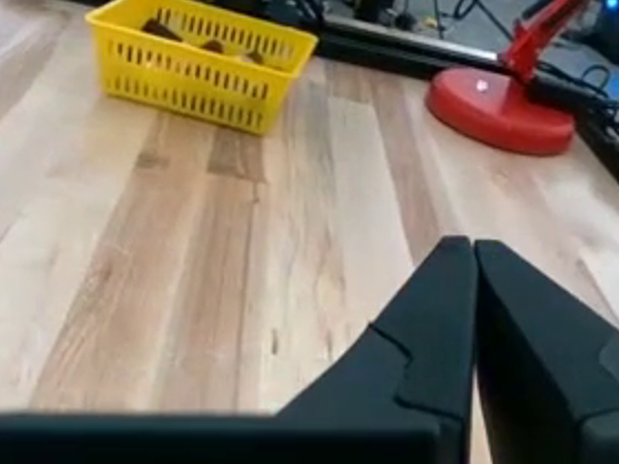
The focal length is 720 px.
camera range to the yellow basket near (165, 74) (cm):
51.9
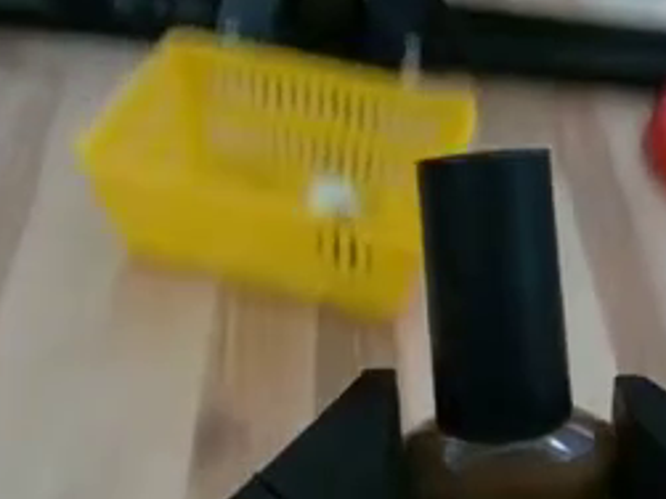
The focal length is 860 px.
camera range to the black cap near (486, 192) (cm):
9.3
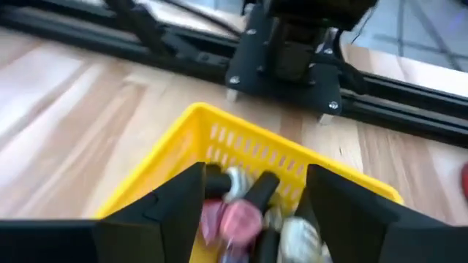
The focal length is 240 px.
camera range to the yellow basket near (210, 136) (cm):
18.8
